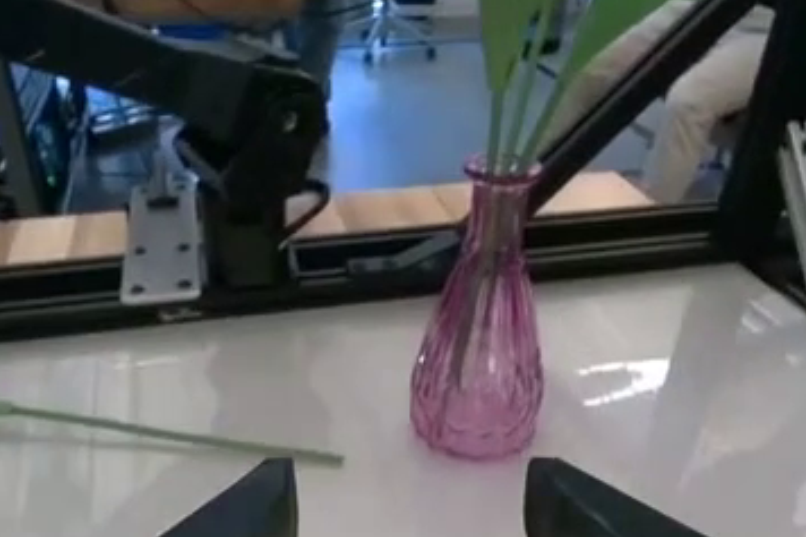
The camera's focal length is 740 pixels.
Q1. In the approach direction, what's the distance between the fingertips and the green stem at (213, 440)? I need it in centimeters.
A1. 25.0 cm

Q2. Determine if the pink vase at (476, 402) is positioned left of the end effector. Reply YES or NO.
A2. NO

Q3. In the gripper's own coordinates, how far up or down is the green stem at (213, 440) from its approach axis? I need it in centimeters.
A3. down by 11.1 cm

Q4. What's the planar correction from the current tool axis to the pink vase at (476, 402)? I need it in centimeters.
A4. right by 5.2 cm, then down by 8.0 cm

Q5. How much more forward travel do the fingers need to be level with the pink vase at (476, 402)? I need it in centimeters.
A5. 22.8 cm

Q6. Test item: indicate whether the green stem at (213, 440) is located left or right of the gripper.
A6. left

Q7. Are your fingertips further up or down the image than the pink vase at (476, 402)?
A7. down

